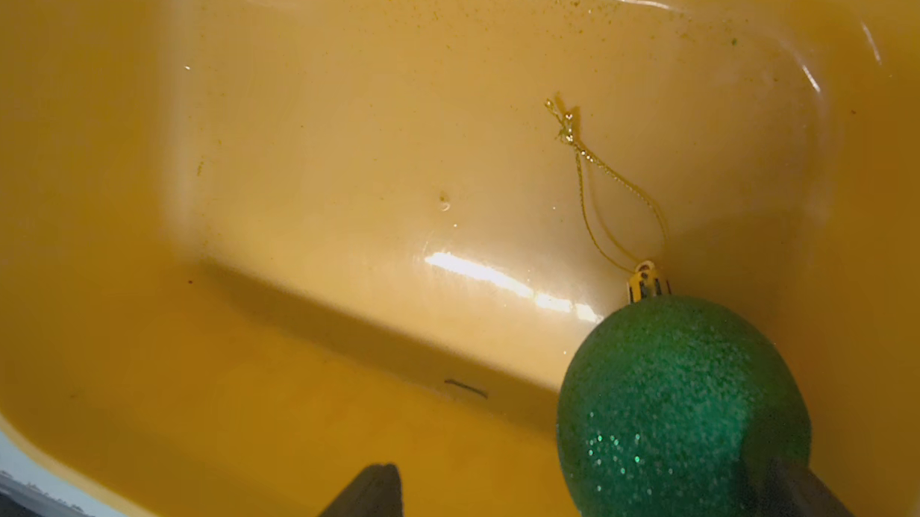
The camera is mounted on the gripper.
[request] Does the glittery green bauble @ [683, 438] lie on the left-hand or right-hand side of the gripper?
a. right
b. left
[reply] a
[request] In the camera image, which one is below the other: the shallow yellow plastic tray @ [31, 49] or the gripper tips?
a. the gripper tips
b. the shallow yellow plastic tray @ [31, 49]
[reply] a
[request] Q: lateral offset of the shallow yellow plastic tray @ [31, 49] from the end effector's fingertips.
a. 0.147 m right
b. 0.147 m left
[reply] b
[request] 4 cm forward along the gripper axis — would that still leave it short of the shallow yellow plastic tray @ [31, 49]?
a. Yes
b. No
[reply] a
